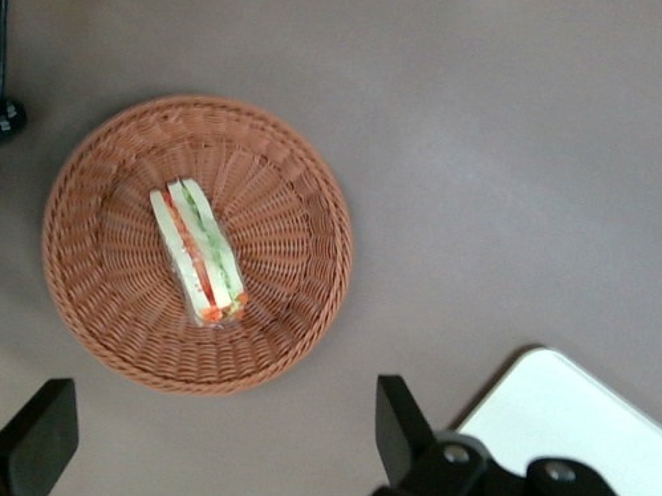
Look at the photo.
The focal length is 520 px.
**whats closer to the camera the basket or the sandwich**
The sandwich.

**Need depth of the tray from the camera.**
0.590 m.

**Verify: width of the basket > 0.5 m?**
No.

